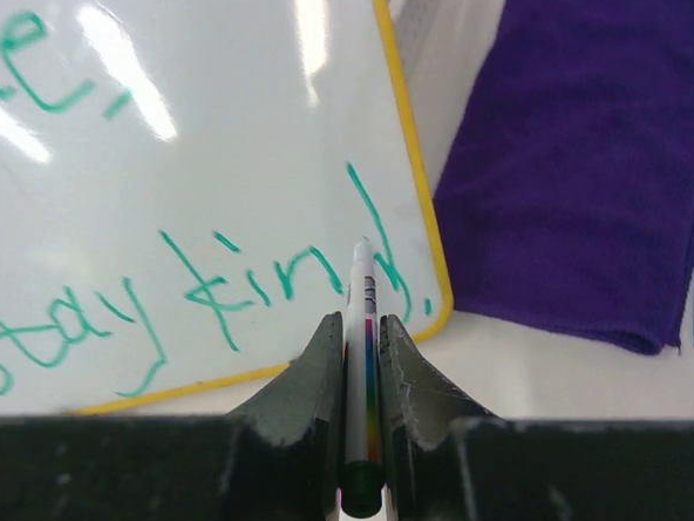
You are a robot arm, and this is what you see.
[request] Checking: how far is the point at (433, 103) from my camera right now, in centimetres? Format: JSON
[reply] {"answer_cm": 37.6}
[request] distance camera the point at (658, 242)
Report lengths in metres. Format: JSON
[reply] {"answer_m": 0.269}
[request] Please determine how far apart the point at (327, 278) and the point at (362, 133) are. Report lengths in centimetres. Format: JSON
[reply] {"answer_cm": 7.4}
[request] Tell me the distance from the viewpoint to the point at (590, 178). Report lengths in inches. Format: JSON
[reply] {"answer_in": 11.7}
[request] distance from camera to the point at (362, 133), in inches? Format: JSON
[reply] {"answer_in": 8.7}
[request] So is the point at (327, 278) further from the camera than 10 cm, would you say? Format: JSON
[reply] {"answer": true}
